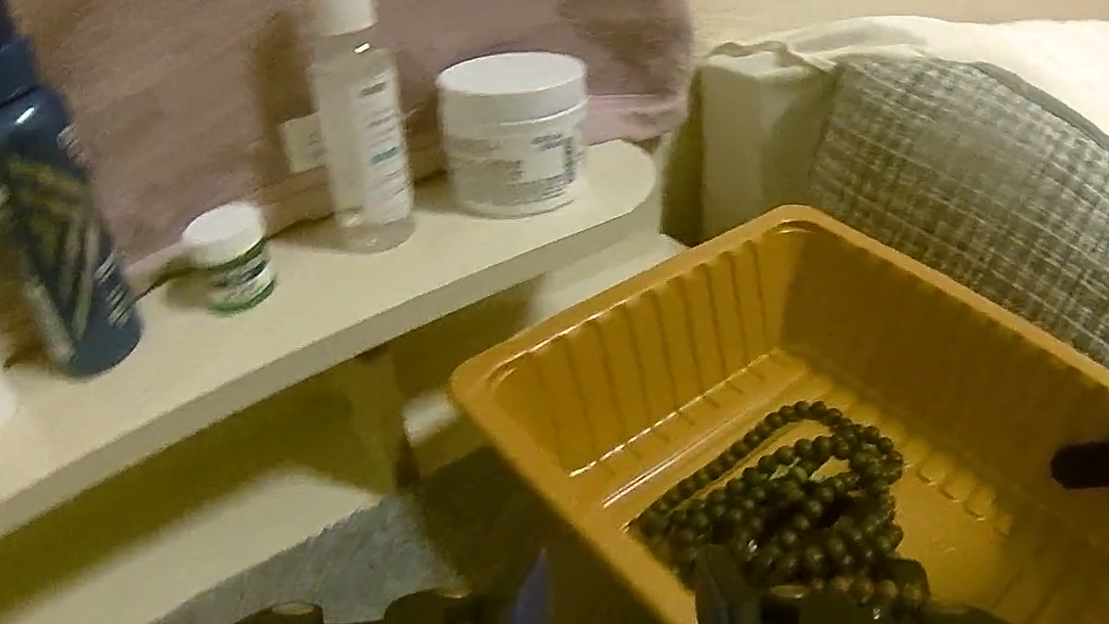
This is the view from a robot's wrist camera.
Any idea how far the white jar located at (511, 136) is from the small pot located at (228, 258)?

~11.9 cm

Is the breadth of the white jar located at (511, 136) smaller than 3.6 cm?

No

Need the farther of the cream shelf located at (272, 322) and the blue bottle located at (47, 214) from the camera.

It's the cream shelf.

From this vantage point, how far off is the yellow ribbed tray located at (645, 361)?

About 31.6 cm from the camera.

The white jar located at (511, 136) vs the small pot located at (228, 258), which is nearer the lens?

The small pot is nearer the lens.

